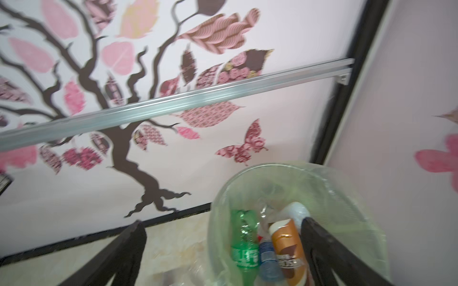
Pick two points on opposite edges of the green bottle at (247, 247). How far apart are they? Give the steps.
True size ≈ 5.9 cm
Edges: (231, 248), (258, 247)
Apparent size = √((258 − 231)² + (248 − 247)²) = 27 px
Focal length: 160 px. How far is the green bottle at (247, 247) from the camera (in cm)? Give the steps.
Distance = focal length × true size / apparent size = 160 × 5.9 / 27 = 35.0 cm
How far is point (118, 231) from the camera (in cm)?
59.3
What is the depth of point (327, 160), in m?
0.577
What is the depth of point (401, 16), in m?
0.305
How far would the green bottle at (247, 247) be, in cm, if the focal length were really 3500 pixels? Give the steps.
Distance = focal length × true size / apparent size = 3500 × 5.9 / 27 = 764.8 cm
